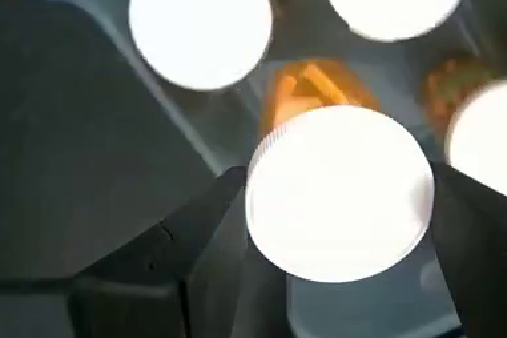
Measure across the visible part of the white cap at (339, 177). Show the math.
Real size ≈ 4.1 cm
Edges: (339, 107), (339, 281)
Size in pixels = 281 - 107 = 174 px
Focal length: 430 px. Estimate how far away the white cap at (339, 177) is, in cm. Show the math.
Distance = focal length × real size / size in pixels = 430 × 4.1 / 174 = 10.1 cm
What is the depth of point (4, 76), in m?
0.222
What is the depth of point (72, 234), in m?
0.248
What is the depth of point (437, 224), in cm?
9.6
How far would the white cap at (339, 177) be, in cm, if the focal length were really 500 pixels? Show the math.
Distance = focal length × real size / size in pixels = 500 × 4.1 / 174 = 11.8 cm
